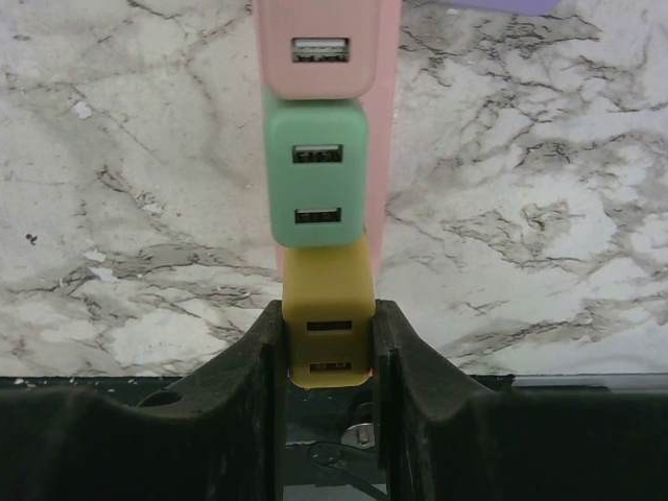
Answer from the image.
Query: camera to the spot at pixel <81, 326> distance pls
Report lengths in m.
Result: 0.231 m
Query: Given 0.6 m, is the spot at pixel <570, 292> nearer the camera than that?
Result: Yes
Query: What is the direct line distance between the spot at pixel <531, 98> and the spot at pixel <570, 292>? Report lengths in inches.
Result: 5.0 in
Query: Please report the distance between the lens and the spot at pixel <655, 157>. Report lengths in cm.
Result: 21.0 cm
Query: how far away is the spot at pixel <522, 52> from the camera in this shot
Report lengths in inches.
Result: 6.9 in
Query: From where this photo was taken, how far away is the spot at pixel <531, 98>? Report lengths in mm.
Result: 186 mm
